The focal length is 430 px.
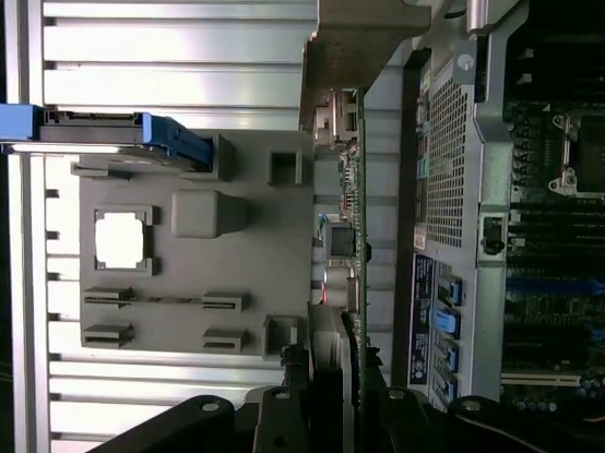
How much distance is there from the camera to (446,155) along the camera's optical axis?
0.963 ft

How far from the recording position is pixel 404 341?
0.384 m

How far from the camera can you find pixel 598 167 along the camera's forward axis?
1.201 ft

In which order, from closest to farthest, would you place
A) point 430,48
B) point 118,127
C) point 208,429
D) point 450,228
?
point 208,429 → point 118,127 → point 450,228 → point 430,48

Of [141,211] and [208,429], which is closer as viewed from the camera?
[208,429]

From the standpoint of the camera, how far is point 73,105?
412mm

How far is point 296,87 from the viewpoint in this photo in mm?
397

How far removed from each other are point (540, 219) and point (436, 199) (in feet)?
0.403

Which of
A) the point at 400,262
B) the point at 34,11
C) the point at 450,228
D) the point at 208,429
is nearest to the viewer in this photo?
the point at 208,429

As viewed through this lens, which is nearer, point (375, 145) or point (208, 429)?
point (208, 429)

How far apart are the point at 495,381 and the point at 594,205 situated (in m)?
0.227

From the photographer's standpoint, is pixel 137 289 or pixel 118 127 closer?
pixel 118 127

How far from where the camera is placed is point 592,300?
1.221 ft

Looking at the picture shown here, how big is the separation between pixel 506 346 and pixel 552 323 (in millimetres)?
45

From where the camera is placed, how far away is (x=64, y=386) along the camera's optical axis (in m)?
0.421

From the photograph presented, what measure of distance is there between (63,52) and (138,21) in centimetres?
7.8

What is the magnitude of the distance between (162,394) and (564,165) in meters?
0.425

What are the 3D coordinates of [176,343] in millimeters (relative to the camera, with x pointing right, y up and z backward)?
(-119, -110, -404)

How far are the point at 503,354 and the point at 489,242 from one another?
199 millimetres

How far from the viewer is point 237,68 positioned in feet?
1.311

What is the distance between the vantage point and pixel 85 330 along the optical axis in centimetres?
38.9

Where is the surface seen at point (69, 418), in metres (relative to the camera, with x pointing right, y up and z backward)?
(-0.233, -0.192, -0.422)

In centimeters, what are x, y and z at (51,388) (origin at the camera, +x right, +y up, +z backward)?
(-24.9, -16.1, -42.2)
